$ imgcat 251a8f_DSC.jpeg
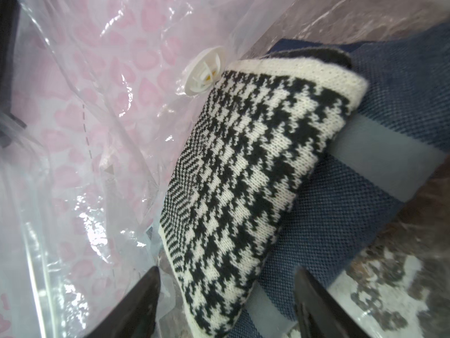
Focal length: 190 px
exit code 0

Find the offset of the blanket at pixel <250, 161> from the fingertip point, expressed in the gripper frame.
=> right by 1.7 centimetres, up by 3.1 centimetres and forward by 6.3 centimetres
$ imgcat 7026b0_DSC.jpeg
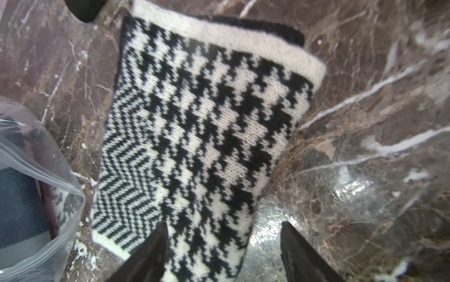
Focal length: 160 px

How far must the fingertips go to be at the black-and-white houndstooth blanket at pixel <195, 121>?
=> 7.4 centimetres
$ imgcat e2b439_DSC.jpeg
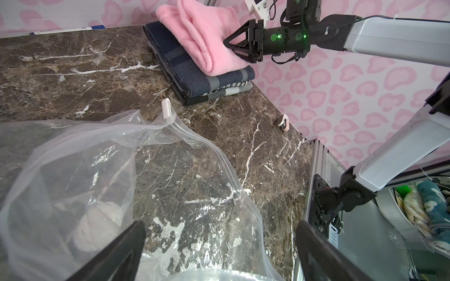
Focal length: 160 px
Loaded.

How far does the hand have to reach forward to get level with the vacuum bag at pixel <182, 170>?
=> 19.8 centimetres
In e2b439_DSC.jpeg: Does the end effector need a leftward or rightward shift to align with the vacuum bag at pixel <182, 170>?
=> left
